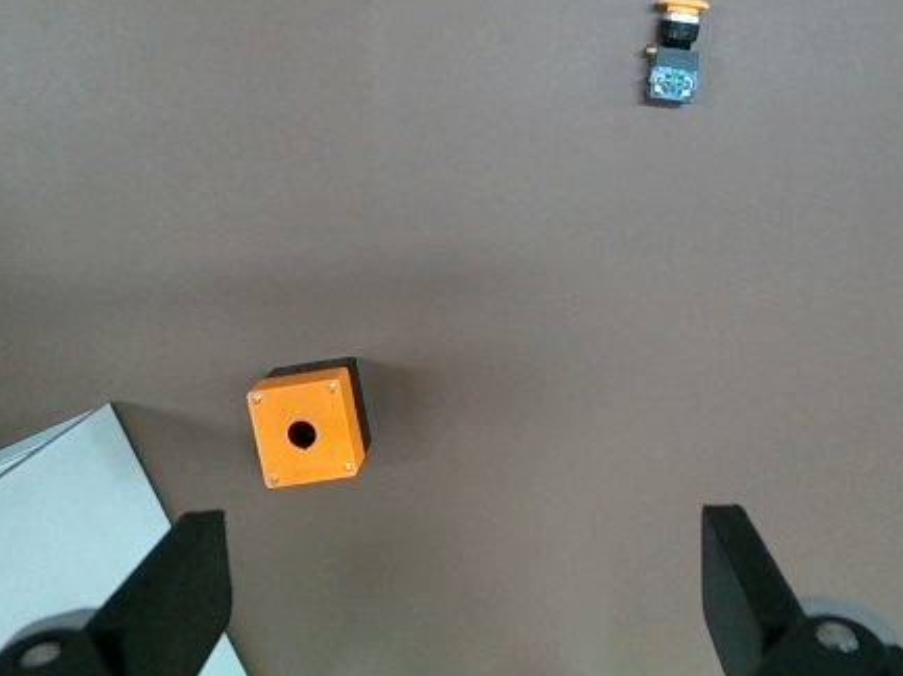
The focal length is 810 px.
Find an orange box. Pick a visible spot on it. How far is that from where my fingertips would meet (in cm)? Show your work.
Where the fingertips would meet: pixel (464, 522), depth ≈ 16.4 cm
Orange box: pixel (307, 412), depth ≈ 60.7 cm
Forward = object depth - fingertip depth = 60.7 - 16.4 = 44.3 cm
Right of the fingertips ≈ -14.8 cm
Down from the fingertips ≈ 7.8 cm
Distance = √(forward² + right² + down²) = √(44.3² + (-14.8)² + 7.8²) = 47.4 cm
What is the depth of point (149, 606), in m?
0.12
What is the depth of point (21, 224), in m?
0.65
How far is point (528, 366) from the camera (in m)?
0.66
